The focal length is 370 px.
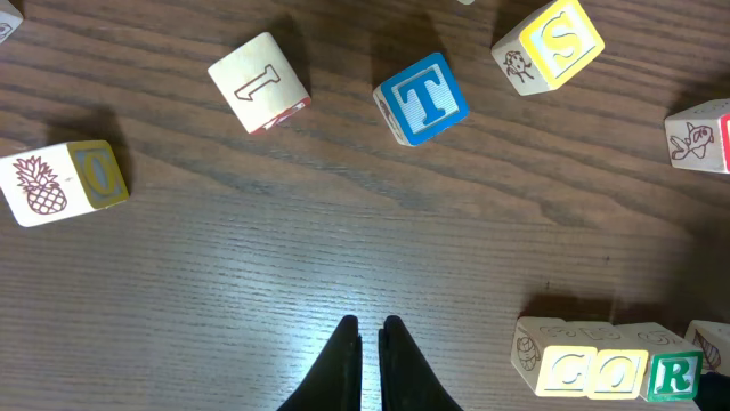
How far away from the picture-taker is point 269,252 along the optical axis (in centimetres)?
19.6

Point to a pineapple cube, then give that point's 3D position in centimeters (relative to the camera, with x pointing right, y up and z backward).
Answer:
(63,182), at (-12.5, 1.0, -15.0)

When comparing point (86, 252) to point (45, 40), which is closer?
point (45, 40)

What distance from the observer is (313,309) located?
205mm

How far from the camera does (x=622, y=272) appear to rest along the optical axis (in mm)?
218

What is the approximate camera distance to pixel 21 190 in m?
0.149

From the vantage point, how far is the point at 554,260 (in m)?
0.212

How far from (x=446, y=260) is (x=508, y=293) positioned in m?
0.043

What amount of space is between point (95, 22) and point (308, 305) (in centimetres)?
17.0

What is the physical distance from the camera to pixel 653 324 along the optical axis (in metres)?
0.218

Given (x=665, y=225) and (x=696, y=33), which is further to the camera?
(x=665, y=225)

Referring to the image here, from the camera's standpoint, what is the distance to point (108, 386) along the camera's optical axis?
203 millimetres

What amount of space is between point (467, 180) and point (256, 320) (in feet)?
0.450

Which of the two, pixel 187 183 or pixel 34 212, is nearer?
pixel 34 212

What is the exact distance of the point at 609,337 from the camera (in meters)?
0.202

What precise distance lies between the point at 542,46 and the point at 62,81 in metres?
0.218

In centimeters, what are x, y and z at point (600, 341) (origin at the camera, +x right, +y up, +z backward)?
(12.5, -7.3, -19.8)

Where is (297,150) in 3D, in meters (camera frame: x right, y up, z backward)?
(-0.035, 0.028, -0.186)
